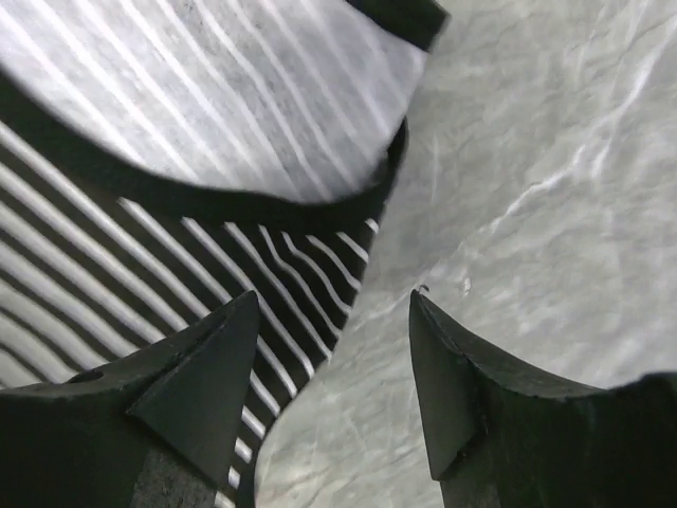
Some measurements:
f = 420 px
Quick one: fingertip distance to the striped cloth seen at x=140, y=221? Roughly is fine.
Looks like 7 cm.
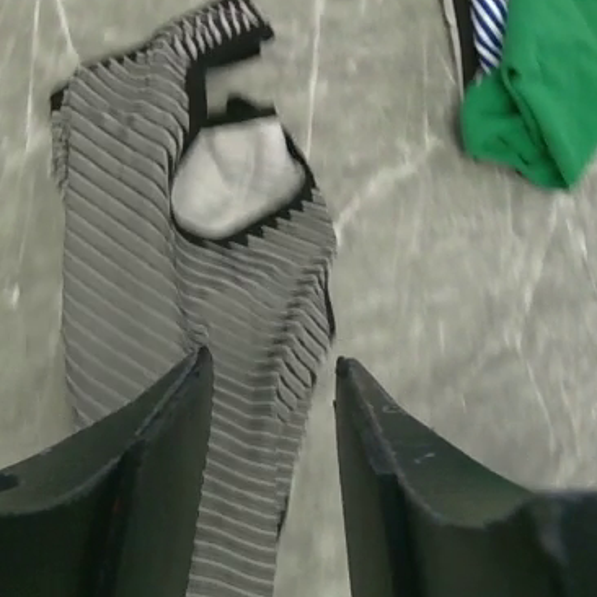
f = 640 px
Quick one: fingertip distance to the striped cloth seen at x=154, y=289? Roughly is fine.
Looks like 24 cm.
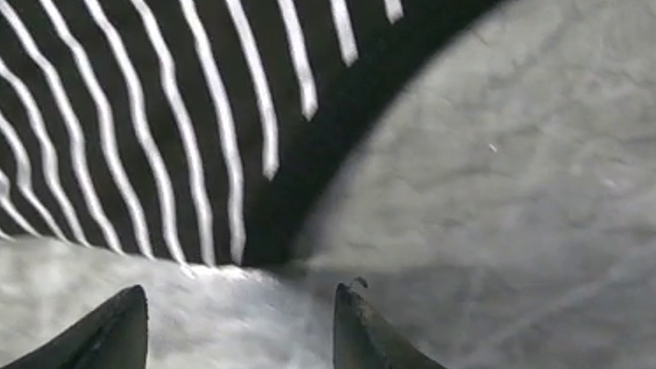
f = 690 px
Quick one: fingertip distance to the striped cloth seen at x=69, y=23? Roughly is fine.
Looks like 8 cm.
